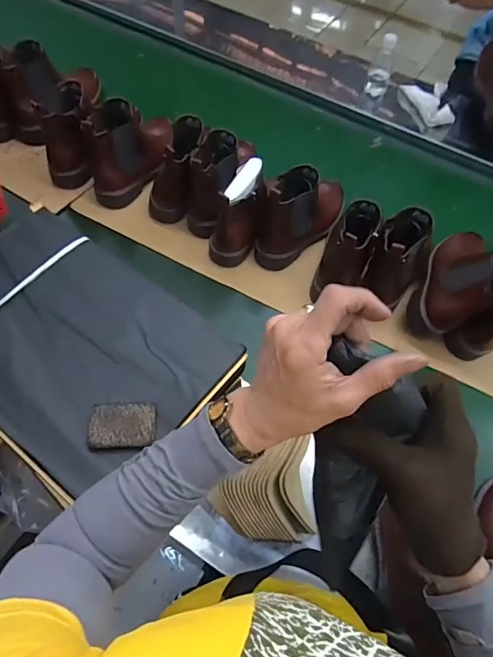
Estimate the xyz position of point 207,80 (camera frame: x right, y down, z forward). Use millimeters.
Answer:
(-92, -590, 1001)

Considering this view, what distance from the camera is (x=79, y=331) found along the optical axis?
52.0cm

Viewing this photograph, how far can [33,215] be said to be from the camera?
23.99 inches

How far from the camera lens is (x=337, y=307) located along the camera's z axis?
244mm

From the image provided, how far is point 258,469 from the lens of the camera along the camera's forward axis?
1.602 ft

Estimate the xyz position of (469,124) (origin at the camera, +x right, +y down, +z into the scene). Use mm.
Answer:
(585, -535, 1105)

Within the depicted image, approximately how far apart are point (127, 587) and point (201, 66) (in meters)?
1.332

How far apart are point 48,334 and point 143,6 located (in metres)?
1.279

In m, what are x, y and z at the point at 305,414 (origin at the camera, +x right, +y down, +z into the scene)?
(0.038, 0.054, 0.268)

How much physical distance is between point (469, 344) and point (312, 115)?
0.650 metres

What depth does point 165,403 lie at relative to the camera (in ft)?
1.593

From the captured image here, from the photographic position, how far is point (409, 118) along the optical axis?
1.031 metres

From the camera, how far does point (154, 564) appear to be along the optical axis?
1158 millimetres

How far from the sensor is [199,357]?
1.673 feet

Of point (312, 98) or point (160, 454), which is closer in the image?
point (160, 454)

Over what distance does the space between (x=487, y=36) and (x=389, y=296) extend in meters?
0.855

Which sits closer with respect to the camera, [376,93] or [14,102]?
[14,102]

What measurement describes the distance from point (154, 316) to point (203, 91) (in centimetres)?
73.2

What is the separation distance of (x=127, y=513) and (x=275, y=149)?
3.178 feet

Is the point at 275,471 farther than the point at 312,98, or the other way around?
the point at 312,98

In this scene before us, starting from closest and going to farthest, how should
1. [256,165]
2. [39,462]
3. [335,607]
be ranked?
[335,607], [39,462], [256,165]

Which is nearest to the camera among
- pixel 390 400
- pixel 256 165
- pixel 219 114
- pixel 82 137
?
pixel 390 400

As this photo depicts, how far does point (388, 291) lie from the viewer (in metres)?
0.675
